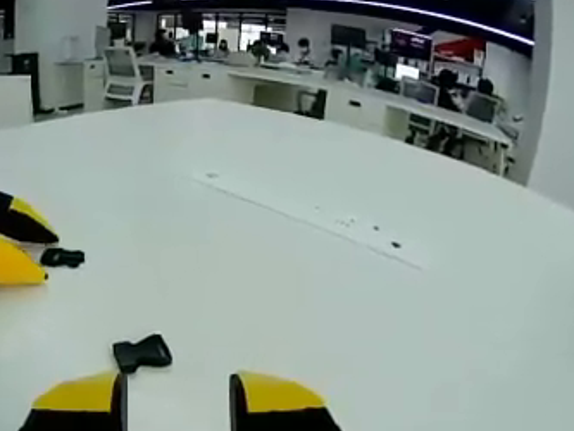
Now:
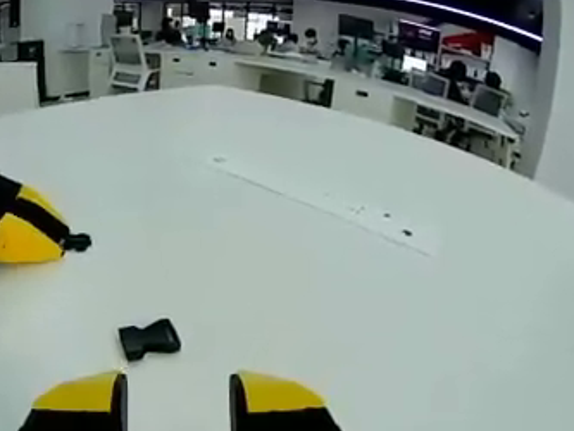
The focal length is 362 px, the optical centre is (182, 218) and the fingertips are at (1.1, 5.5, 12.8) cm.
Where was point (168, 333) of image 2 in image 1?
[160, 348]
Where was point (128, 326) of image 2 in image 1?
[121, 341]
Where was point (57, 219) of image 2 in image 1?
[48, 230]
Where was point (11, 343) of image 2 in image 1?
[4, 359]
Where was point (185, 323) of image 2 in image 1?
[177, 337]
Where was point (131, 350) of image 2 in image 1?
[125, 364]
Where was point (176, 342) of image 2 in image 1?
[168, 357]
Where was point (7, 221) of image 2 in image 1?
out of view
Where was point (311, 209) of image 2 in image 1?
[301, 223]
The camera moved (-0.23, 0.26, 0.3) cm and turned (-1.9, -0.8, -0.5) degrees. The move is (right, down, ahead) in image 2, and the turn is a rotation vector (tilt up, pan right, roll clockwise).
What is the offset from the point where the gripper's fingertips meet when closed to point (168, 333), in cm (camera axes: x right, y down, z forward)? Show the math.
In image 1: (160, 348)
Lens distortion: small
Corrected for the turn = (160, 348) rotated by (1.9, 0.8, 0.5) degrees = (164, 334)
Parallax in x = 164 - 168 = -4 px, too small to triangulate
Depth ≈ 17.8 cm
Right of the camera ≈ -0.7 cm
Down from the camera ≈ 5.9 cm
Offset = (right, down, depth) - fingertips = (-0.7, 5.9, 17.8) - (1.1, 5.5, 12.8) = (-1.8, 0.4, 5.0) cm
Would the fingertips close on that exact spot? no
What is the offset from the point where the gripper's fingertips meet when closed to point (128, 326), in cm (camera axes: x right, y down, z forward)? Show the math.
In image 1: (121, 341)
Lens distortion: small
Corrected for the turn = (121, 341) rotated by (1.9, 0.8, 0.5) degrees = (126, 327)
Parallax in x = 126 - 128 = -2 px, too small to triangulate
Depth ≈ 18.1 cm
Right of the camera ≈ -2.8 cm
Down from the camera ≈ 5.6 cm
Offset = (right, down, depth) - fingertips = (-2.8, 5.6, 18.1) - (1.1, 5.5, 12.8) = (-3.9, 0.1, 5.3) cm
Would the fingertips close on that exact spot? no
